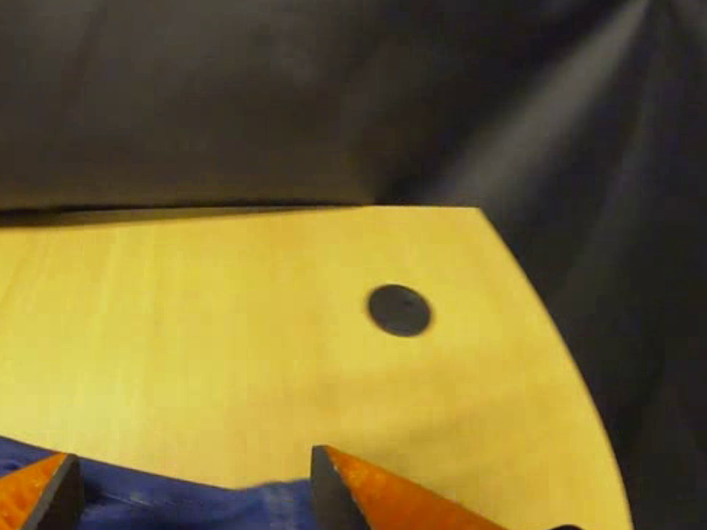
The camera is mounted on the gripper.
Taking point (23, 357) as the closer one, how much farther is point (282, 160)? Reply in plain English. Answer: Point (282, 160) is farther by 132 millimetres.
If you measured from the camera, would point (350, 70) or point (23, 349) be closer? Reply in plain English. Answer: Point (23, 349).
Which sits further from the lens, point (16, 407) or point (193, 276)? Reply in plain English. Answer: Point (193, 276) is further.
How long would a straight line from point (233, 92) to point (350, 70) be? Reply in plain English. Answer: Close to 93 millimetres.
